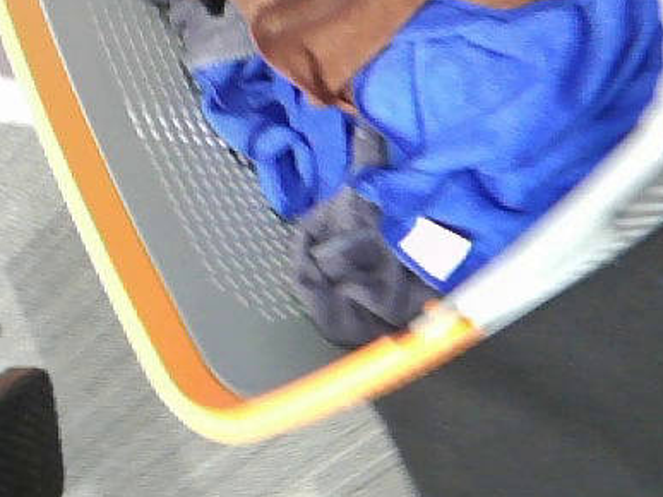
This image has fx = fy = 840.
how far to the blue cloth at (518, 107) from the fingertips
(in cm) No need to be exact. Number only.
30
